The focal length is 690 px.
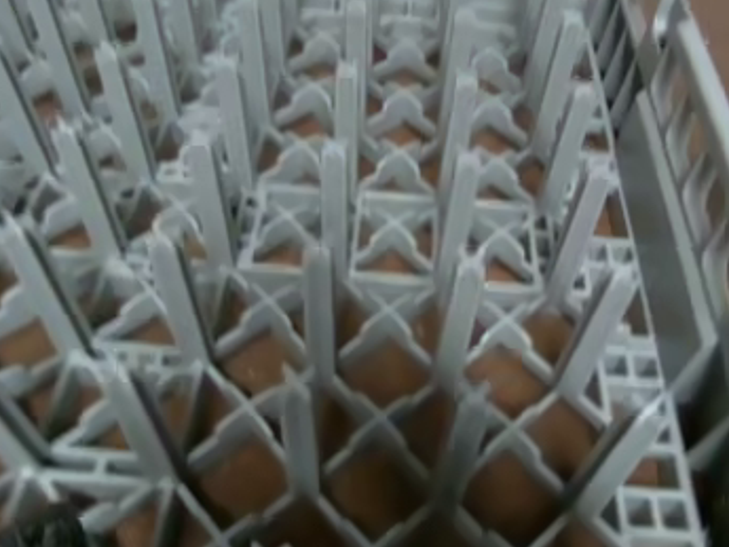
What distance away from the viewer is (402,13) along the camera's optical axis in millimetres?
482

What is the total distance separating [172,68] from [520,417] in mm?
278

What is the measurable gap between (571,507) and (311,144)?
0.234m

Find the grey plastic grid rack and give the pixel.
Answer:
(343,290)

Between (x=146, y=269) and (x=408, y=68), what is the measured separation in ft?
0.722

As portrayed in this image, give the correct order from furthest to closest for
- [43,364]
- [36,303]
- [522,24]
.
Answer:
1. [522,24]
2. [43,364]
3. [36,303]

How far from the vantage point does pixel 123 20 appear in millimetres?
456

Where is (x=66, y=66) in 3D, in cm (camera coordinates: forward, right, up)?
(39.1, -16.6, 11.5)

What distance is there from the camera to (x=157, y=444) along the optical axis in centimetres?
23.9

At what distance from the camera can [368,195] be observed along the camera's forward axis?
1.194ft

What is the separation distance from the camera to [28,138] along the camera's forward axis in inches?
14.17

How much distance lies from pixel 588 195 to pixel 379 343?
4.46 inches

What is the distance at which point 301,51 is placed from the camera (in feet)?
1.486

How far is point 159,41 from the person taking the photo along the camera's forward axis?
1.250ft

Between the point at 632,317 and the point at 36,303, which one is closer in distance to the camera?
the point at 36,303

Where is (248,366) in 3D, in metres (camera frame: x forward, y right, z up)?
(0.312, -0.052, -0.042)

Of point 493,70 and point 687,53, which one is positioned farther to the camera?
point 493,70

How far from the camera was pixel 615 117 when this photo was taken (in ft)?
1.332
